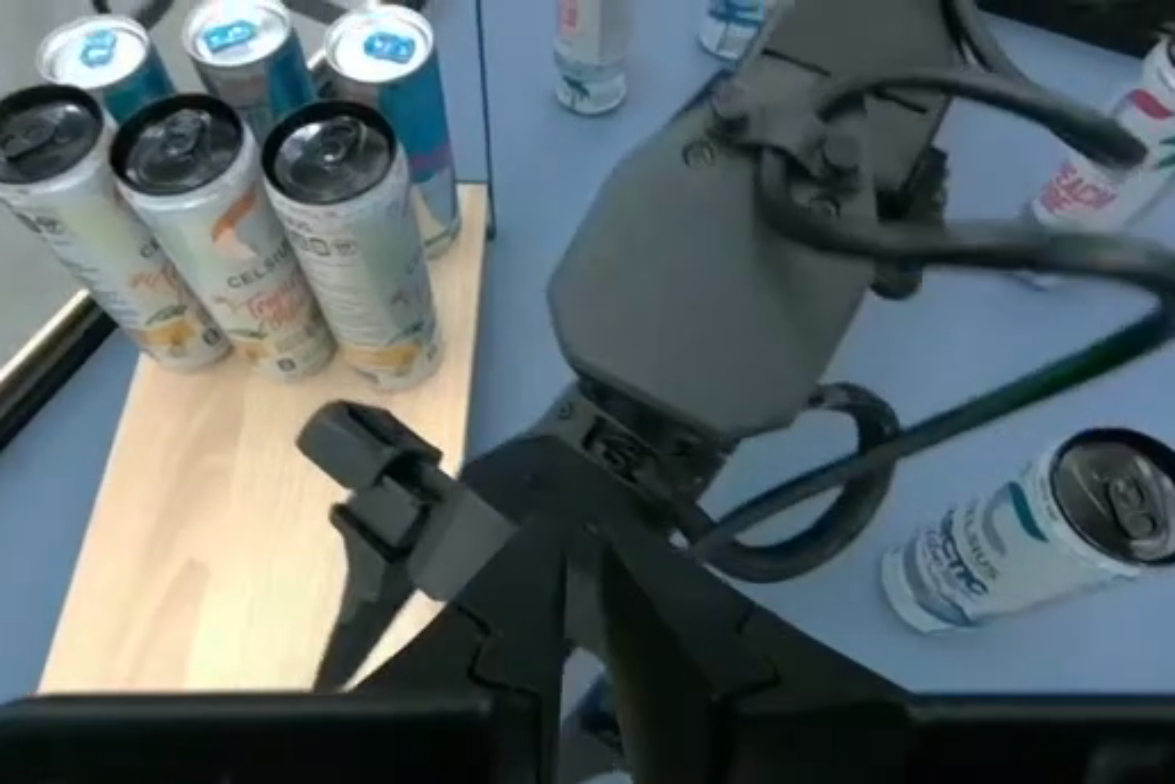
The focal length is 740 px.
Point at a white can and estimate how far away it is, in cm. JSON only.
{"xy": [590, 37], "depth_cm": 51.1}
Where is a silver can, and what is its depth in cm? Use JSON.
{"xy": [187, 151], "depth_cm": 30.3}
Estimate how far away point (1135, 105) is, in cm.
38.8
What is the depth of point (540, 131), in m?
0.568
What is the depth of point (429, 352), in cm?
41.1
